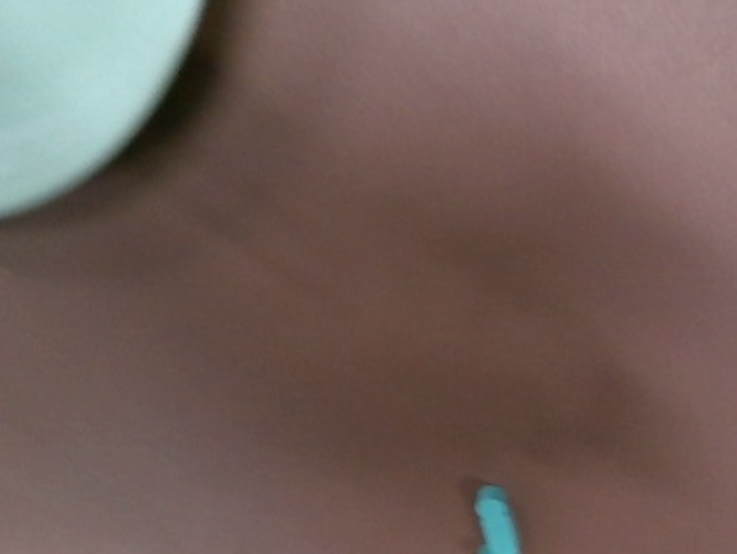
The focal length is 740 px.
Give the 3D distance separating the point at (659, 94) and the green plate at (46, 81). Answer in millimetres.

Approx. 174 millimetres.

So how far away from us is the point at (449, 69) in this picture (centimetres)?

Approx. 21.0 centimetres.

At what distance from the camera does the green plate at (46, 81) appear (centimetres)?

Approx. 23.0 centimetres.

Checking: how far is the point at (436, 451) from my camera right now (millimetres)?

Approx. 250 millimetres.

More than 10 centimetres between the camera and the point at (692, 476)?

Yes.

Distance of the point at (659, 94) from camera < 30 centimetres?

Yes.

